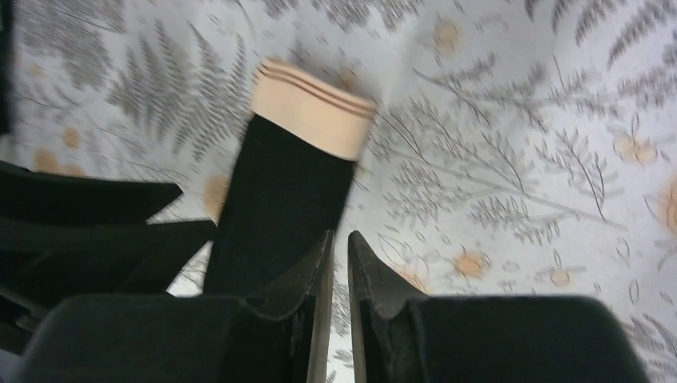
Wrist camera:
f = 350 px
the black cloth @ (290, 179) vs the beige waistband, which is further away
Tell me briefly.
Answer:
I'd go with the black cloth.
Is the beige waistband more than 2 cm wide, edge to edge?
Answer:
Yes.
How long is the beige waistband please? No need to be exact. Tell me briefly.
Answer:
It's about 7 cm long.
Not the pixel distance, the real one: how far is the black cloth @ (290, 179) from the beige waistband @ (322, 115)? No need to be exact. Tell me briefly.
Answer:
Roughly 6 cm in a straight line.
